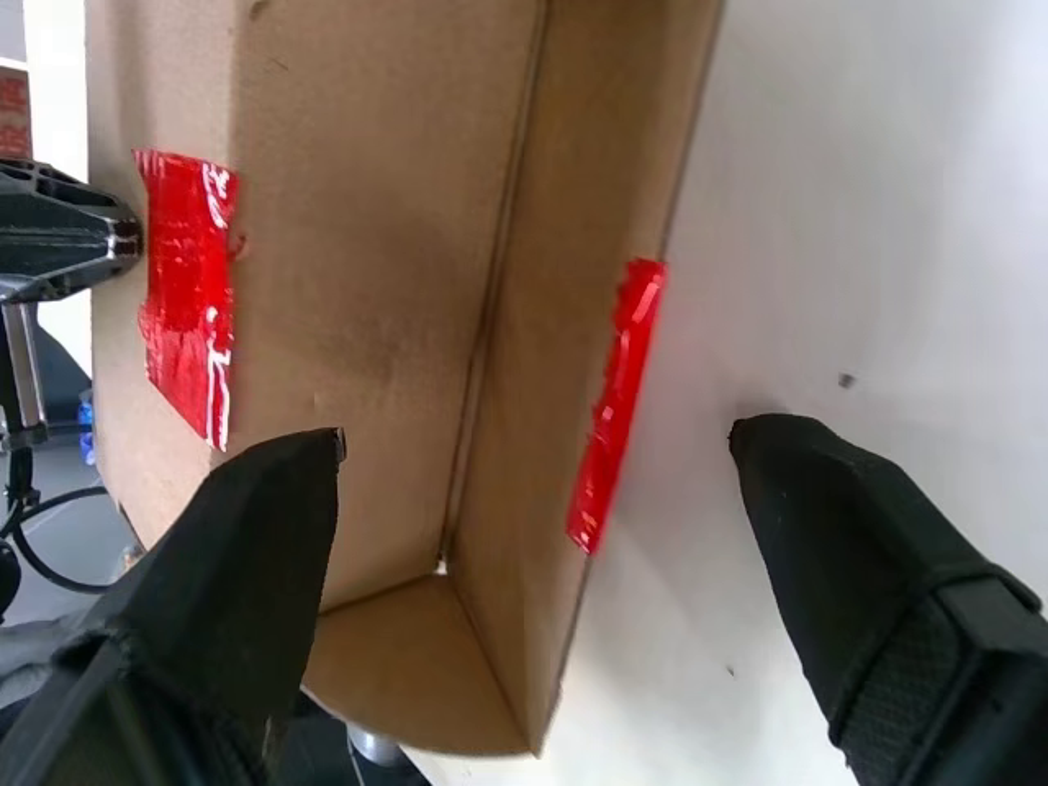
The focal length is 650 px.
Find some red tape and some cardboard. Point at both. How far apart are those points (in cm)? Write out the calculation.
Red tape: at (187, 311), depth ~ 10.9 cm
Cardboard: at (456, 164), depth ~ 11.9 cm
Gap across the image ~ 5.3 cm
Depth gap = 11.9 - 10.9 = 1.0 cm
Straight-line distance = sqrt(gap across the image**2 + depth gap**2) = sqrt(5.3**2 + 1.0**2) = 5.4 cm
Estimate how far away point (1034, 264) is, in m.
0.079
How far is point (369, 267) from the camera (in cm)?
11.5
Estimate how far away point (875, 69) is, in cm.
8.9
